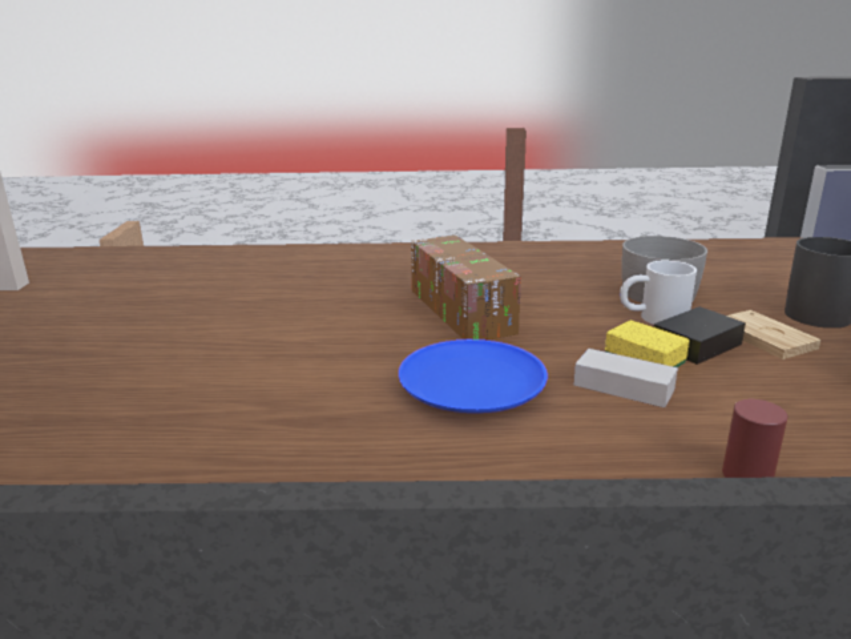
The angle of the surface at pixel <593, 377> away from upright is 0°.
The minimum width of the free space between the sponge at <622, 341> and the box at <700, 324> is 0.6 centimeters.
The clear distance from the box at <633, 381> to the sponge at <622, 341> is 3.0 centimeters.
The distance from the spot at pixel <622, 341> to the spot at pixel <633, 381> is 10.6 centimeters.
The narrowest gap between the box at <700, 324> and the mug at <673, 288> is 1.7 centimeters.
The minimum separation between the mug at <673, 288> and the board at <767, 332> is 3.8 centimeters.
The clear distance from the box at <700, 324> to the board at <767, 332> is 1.4 centimeters.
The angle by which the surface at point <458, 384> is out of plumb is 90°.
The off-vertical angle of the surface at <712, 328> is 88°.
